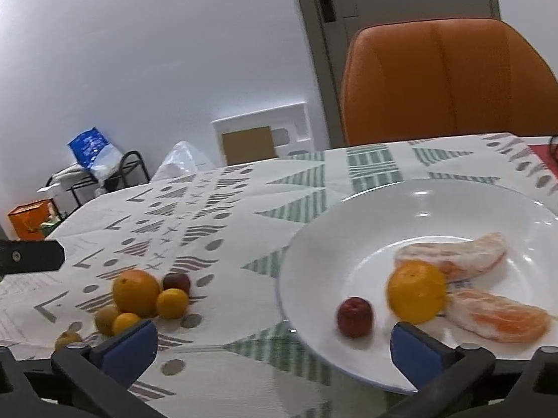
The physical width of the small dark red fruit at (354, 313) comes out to 2.3 centimetres.
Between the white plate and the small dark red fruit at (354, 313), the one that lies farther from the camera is the white plate.
